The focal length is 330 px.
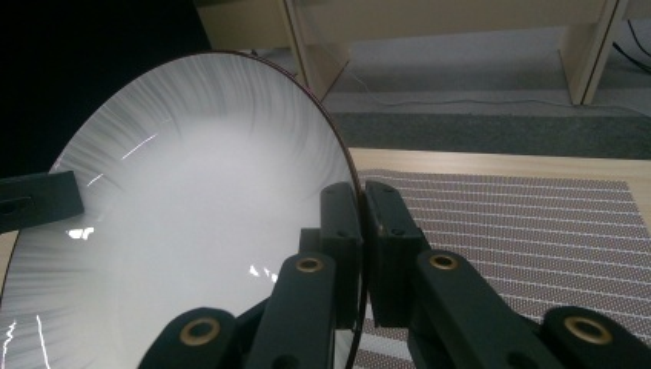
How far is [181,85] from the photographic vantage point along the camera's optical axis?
0.165m

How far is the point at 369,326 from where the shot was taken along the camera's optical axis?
24.5 cm

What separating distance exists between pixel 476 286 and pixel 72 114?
1.143 meters

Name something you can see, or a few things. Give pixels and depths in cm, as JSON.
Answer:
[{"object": "plate", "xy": [198, 208], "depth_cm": 17.3}]

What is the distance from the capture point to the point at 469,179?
0.329 m

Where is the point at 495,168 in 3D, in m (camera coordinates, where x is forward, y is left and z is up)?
(0.332, -0.170, 0.016)

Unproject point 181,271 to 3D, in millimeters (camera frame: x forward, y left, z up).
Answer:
(171, 73, -45)

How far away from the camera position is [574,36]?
1420 mm

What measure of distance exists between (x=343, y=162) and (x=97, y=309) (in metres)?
0.149

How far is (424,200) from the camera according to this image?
0.322 m

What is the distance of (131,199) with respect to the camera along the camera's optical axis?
17.9 cm

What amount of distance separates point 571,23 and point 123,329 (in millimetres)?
1552

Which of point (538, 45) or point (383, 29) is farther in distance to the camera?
point (538, 45)

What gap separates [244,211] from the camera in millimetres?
166

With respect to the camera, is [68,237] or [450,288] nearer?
[450,288]

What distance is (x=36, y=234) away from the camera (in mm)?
171

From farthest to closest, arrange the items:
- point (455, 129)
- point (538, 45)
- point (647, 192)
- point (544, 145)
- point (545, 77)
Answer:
point (538, 45)
point (545, 77)
point (455, 129)
point (544, 145)
point (647, 192)

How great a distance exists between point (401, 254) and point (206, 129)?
0.430ft
